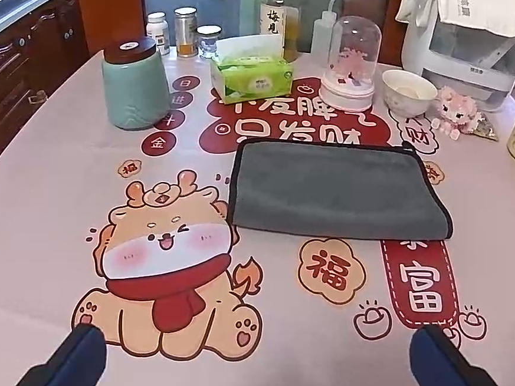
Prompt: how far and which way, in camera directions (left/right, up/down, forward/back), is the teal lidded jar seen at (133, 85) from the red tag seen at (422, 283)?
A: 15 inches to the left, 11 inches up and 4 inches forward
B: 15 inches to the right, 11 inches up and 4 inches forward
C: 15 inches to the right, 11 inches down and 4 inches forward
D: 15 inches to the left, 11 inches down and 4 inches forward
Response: A

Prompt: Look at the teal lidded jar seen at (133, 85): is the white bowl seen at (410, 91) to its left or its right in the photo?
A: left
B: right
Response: B

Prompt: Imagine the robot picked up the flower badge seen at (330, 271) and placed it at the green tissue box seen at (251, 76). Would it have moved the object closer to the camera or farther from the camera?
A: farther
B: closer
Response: A

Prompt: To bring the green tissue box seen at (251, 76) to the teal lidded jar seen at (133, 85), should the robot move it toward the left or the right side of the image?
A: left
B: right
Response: A

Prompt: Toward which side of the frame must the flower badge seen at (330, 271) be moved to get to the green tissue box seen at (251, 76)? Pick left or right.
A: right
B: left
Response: B

